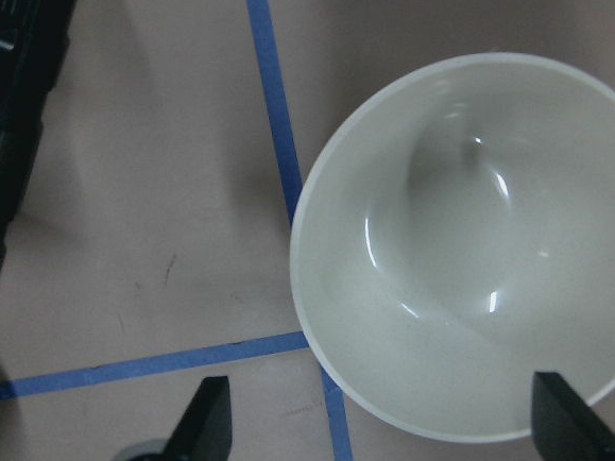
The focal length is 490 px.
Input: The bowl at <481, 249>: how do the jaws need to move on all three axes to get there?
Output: right 0.060 metres / up 0.025 metres / forward 0.099 metres
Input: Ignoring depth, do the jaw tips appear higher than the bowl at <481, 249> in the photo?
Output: no
